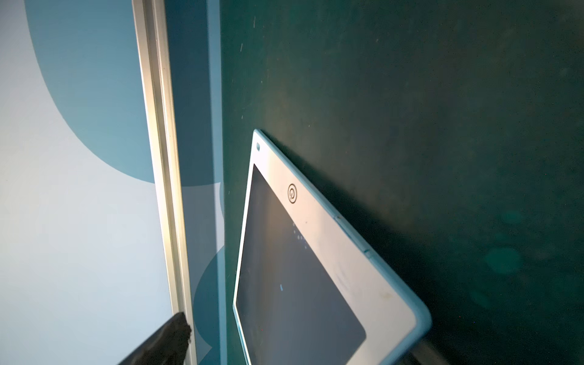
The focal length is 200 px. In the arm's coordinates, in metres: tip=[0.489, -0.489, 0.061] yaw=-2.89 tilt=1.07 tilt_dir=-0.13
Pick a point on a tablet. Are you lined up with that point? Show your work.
Tablet: at (325, 306)
Going straight down, the gripper lands at: (332, 295)
Gap right in the picture ≈ -0.007 m
Gap up in the picture ≈ -0.010 m
Picture right, in the arm's axes = (cos(yaw), sin(yaw)) = (cos(-2.89), sin(-2.89)) = (-0.969, -0.249)
Picture up, in the arm's axes = (-sin(yaw), cos(yaw)) = (0.249, -0.969)
Move = gap right × picture right + gap up × picture up = -0.007 × (-0.969, -0.249) + (-0.010) × (0.249, -0.969) = (0.004, 0.011) m
Target = tip + move = (0.489, -0.489) + (0.004, 0.011) = (0.493, -0.478) m
Length of the move = √(0.004² + 0.011²) = 0.012 m
Lined up (within 0.02 m)? 0.012 < 0.02, so yes
